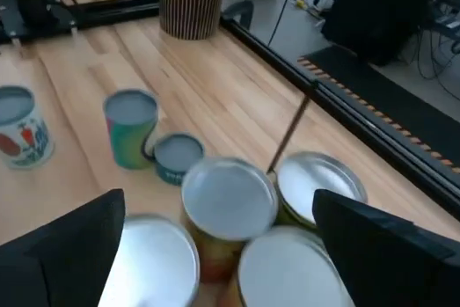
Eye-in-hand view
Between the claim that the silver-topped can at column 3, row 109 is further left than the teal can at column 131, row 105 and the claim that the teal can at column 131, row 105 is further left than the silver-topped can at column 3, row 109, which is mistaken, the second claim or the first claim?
the second claim
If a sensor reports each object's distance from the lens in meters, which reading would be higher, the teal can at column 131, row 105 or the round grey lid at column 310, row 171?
the teal can
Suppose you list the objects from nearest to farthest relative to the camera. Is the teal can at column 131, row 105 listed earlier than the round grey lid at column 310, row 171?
no
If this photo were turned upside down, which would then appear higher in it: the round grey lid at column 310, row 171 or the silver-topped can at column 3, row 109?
the round grey lid
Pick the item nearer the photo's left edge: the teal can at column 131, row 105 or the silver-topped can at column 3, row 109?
the silver-topped can
